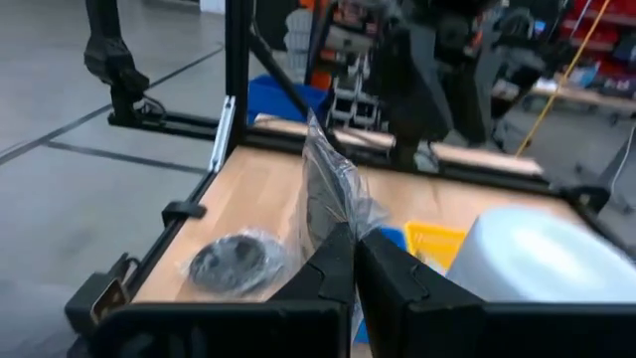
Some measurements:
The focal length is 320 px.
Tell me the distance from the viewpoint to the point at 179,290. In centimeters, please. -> About 38 centimeters.
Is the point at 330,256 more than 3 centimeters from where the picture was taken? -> yes
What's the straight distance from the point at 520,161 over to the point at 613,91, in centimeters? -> The distance is about 206 centimeters.
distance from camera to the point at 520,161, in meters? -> Estimated at 0.81 meters.
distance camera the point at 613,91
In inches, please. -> I'd say 84 inches.
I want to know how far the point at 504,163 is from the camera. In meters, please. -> Somewhere near 0.79 meters.
